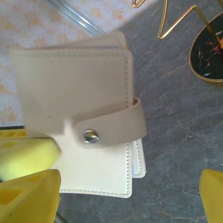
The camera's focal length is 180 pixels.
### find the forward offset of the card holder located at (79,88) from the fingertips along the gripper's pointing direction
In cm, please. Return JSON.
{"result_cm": 3.8}

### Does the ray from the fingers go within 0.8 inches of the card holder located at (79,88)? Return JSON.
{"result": false}

